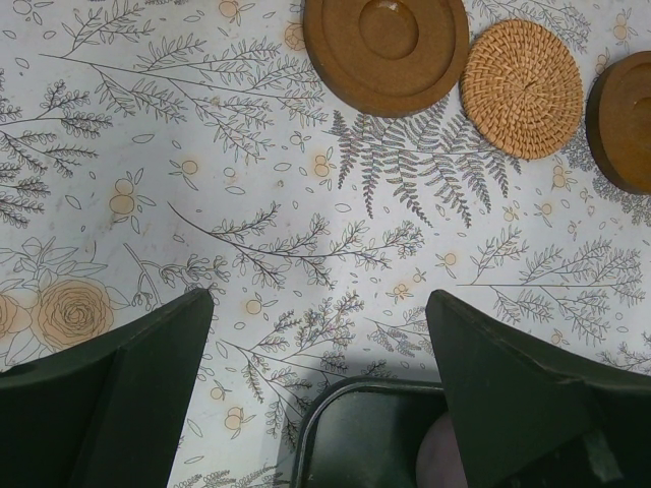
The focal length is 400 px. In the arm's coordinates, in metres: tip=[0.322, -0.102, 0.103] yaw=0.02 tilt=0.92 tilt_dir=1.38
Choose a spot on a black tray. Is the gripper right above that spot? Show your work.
Black tray: at (364, 427)
Spot straight below the gripper: (280, 282)
Gap right in the image ≈ 0.054 m
Gap up in the image ≈ -0.093 m
Image right, in the arm's axes = (cos(yaw), sin(yaw)) = (cos(0.02), sin(0.02)) = (1.000, 0.020)
Image up, in the arm's axes = (-sin(yaw), cos(yaw)) = (-0.020, 1.000)
Move = gap right × image right + gap up × image up = 0.054 × (1.000, 0.020) + (-0.093) × (-0.020, 1.000) = (0.056, -0.092) m
Goal = tip + move = (0.322, -0.102) + (0.056, -0.092) = (0.378, -0.194) m
Distance to move = √(0.056² + (-0.092)²) = 0.108 m
Lined up (within 0.02 m)? 0.108 ≥ 0.02, so no
